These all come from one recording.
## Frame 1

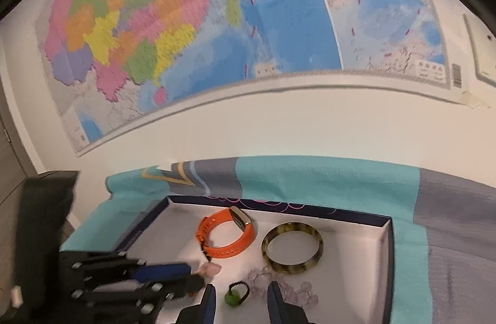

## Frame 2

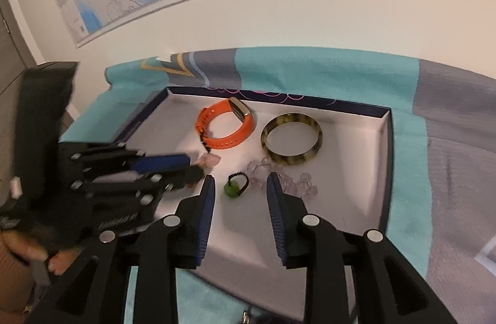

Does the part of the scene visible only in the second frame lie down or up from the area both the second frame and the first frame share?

down

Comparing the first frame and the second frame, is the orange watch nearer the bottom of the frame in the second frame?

no

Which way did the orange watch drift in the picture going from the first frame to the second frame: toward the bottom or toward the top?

toward the top

